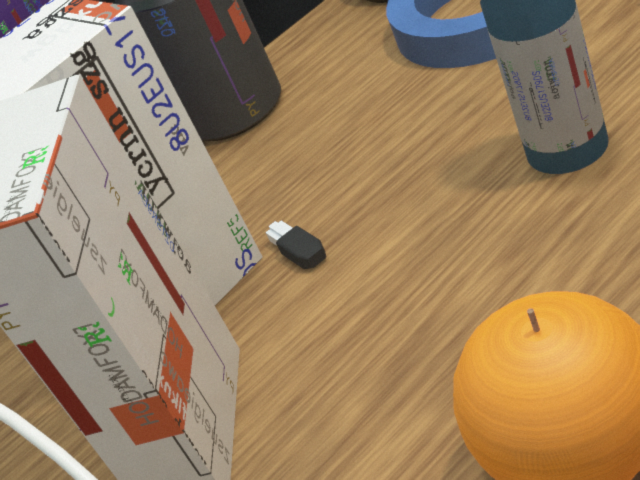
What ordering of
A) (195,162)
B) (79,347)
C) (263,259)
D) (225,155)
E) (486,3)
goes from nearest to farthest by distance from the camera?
1. (79,347)
2. (486,3)
3. (195,162)
4. (263,259)
5. (225,155)

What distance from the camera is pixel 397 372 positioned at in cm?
52.3

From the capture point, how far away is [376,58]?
0.746 meters

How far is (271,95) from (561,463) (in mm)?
401

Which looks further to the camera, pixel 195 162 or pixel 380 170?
pixel 380 170

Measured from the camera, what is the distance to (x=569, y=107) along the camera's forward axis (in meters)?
0.561

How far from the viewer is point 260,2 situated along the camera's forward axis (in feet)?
9.482

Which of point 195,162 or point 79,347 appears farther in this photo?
point 195,162

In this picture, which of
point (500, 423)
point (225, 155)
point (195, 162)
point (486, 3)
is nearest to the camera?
point (500, 423)

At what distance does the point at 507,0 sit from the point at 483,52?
0.164 metres

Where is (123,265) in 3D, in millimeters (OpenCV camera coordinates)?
(-81, 11, 458)

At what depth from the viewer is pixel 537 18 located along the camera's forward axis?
1.734 ft

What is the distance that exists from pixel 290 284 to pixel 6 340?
0.182 m

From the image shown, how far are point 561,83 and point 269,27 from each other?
227.2cm

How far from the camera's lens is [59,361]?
0.442 metres

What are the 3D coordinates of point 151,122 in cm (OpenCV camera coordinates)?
(-8.4, -5.8, 55.0)

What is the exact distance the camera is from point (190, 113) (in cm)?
72.4

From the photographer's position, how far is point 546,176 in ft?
1.939

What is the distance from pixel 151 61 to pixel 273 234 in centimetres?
13.1

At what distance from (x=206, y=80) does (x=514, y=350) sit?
14.19 inches

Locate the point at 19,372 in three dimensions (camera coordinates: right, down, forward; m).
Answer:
(-0.171, 0.075, 0.627)

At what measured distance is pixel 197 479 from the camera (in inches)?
19.29

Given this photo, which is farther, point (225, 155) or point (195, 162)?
point (225, 155)
